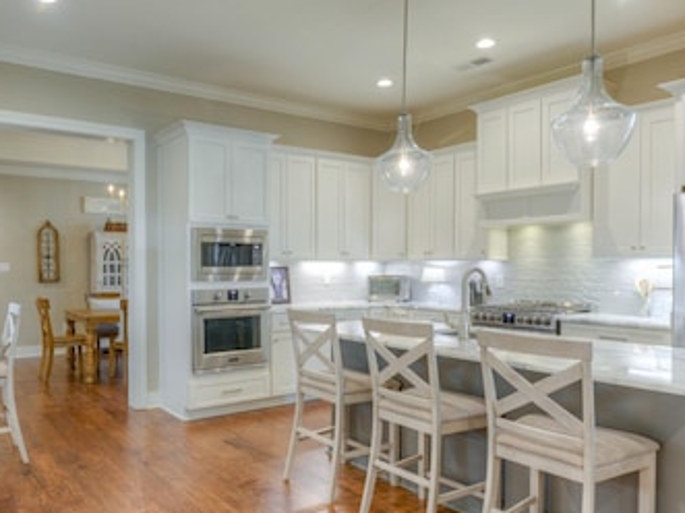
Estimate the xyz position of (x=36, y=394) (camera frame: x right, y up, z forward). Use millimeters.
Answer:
(-3065, -1374, 5268)

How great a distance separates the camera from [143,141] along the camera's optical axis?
4845 mm

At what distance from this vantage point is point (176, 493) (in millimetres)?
3102

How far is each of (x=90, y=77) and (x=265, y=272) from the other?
2210 millimetres

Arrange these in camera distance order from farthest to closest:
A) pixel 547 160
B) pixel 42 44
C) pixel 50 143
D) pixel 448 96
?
pixel 50 143, pixel 448 96, pixel 547 160, pixel 42 44

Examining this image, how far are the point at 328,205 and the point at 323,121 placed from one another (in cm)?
98

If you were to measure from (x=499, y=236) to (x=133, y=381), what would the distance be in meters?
3.62

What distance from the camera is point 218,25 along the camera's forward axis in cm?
394

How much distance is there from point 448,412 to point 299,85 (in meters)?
3.61

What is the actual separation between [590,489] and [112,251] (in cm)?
747

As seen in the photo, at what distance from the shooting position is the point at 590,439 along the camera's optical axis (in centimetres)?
216

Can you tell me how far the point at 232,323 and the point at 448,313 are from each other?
2025mm

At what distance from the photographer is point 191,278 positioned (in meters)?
4.58

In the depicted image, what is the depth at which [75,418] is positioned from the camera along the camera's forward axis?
175 inches

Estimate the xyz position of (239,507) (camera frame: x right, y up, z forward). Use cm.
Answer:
(-57, -135, 297)

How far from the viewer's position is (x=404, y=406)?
2828mm

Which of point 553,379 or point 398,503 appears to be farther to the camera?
point 398,503

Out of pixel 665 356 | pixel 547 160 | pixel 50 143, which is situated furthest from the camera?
pixel 50 143

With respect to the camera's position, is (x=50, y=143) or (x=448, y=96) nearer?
(x=448, y=96)

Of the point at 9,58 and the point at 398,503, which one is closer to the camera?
the point at 398,503

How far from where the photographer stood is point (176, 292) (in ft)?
15.4

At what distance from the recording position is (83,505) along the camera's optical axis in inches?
113

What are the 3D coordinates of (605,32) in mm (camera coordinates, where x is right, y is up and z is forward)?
(1817, 1595, 4508)
